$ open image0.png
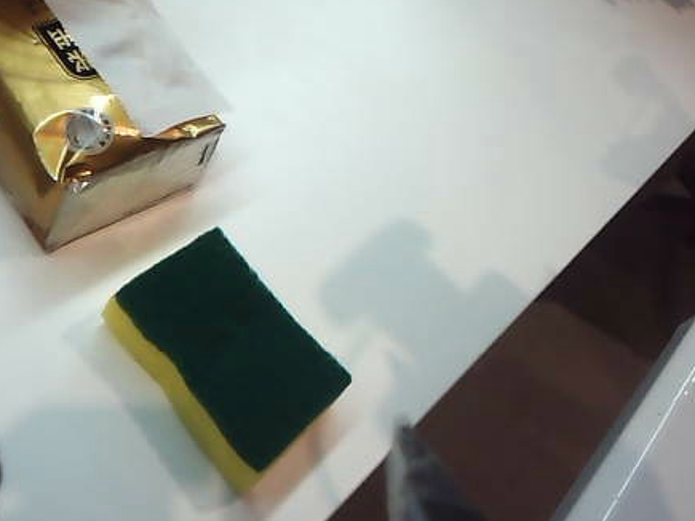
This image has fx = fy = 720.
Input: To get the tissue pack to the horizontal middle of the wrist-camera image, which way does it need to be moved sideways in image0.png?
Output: Right
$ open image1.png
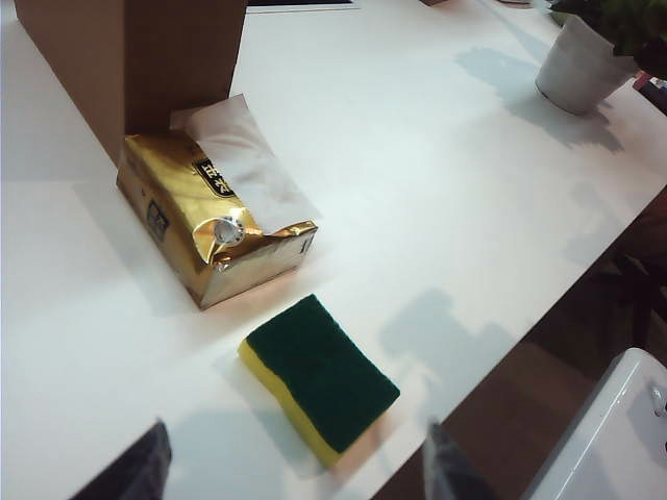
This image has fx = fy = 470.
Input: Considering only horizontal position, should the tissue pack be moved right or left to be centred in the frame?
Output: Right
